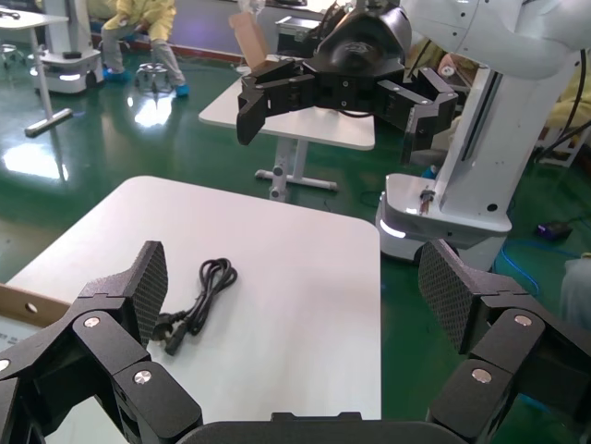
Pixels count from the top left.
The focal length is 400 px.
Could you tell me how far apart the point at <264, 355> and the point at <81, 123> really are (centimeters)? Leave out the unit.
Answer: 327.1
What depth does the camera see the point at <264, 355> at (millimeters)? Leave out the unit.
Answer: 566
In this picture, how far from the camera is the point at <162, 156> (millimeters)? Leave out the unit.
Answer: 2844
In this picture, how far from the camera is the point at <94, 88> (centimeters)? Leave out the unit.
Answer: 392.6
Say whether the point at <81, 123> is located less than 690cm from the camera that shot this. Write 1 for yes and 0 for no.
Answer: 1
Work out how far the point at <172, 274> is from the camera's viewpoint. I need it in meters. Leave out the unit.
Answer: 0.678
